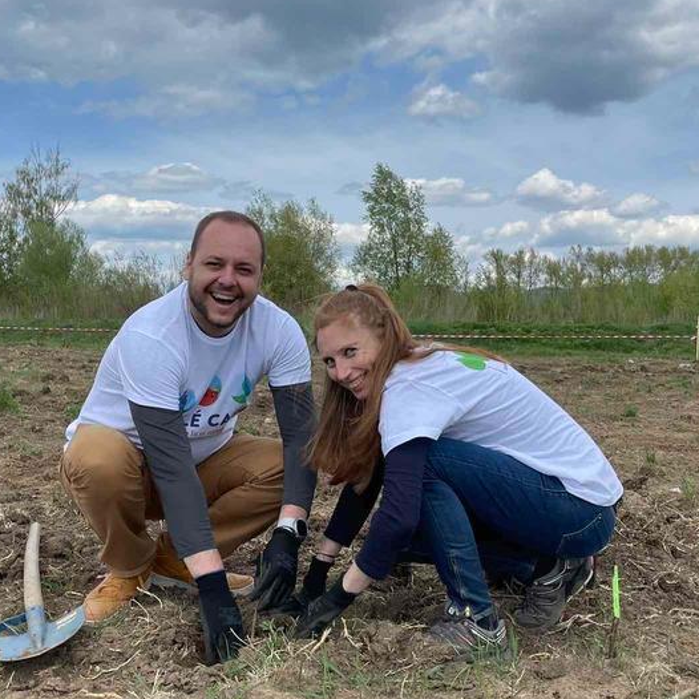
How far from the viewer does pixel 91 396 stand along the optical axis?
3.73 meters

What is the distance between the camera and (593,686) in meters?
2.87

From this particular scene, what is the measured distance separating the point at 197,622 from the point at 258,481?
623mm

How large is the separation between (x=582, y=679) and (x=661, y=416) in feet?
20.9

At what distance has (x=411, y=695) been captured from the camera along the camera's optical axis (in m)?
2.80

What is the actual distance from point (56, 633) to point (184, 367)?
0.97 m

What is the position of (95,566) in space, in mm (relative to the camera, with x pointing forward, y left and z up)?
(4120, 1084, -926)

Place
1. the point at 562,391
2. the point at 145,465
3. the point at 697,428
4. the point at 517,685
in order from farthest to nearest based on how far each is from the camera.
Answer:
the point at 562,391 → the point at 697,428 → the point at 145,465 → the point at 517,685

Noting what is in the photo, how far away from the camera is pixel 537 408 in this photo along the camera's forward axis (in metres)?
3.20

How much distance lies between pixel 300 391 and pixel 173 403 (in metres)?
0.57

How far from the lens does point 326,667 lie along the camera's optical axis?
9.49 feet

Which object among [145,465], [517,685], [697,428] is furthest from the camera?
[697,428]

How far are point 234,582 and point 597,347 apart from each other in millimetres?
14565

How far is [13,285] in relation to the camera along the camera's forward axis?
112 ft

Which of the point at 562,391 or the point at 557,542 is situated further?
the point at 562,391

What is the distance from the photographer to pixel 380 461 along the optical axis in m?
3.36

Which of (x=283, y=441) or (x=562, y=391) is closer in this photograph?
(x=283, y=441)

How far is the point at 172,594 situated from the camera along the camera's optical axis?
12.3ft

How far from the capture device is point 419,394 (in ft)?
9.70

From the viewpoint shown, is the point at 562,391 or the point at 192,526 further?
the point at 562,391

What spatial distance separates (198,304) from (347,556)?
1.46m

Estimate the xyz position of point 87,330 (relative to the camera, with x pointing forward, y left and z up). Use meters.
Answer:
(18.99, 5.13, 0.37)

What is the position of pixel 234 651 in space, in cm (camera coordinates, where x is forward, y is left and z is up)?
(308, 37, -96)
